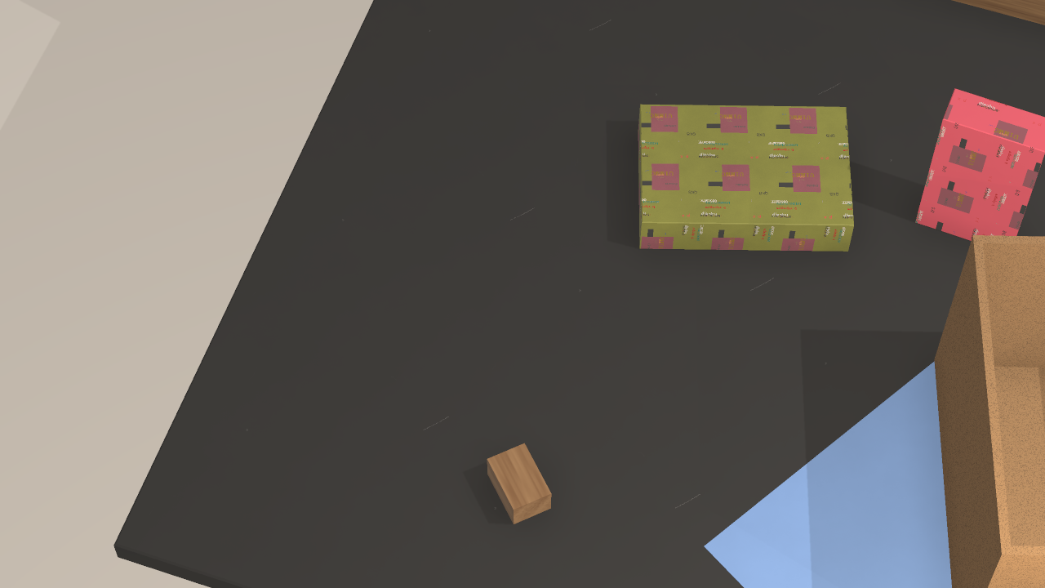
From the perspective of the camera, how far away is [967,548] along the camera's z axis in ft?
6.617

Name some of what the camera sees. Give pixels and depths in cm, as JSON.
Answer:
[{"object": "block", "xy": [518, 483], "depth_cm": 211.0}]

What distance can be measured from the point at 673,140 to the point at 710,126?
1.60 inches

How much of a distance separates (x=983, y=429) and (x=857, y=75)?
540 millimetres

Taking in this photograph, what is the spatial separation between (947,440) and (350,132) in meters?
0.665

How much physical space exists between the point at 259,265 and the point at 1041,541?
0.777 metres

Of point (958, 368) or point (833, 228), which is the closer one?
point (958, 368)

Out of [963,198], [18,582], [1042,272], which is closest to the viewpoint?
[1042,272]

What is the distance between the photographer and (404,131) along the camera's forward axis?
2343mm

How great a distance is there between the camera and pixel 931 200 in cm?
224.7

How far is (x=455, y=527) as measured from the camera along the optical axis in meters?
2.122

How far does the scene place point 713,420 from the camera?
2.177m

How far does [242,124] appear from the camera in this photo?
3248mm

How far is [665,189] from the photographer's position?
2251mm

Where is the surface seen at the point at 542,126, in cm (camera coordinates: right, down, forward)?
(2.0, -16.7, 234.6)

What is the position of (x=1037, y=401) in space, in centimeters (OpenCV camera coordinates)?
(47.9, 10.0, 218.4)

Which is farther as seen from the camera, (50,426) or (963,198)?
(50,426)

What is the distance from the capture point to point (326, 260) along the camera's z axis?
89.20 inches
